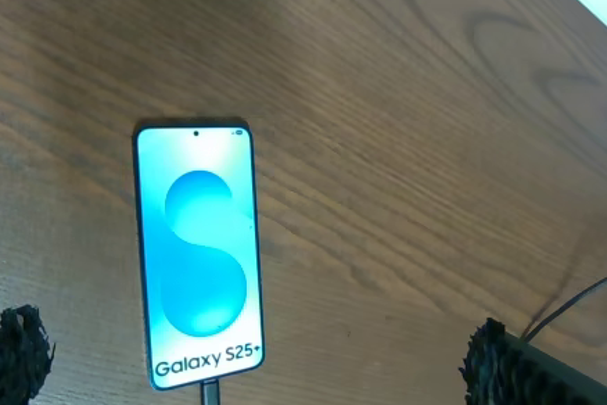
Input: gripper has to go right for the phone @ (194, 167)? (Y/N)
Output: N
Input: How far does the hand need to go straight ahead to be even with the phone, in centimetres? Number only.
Output: 18.1
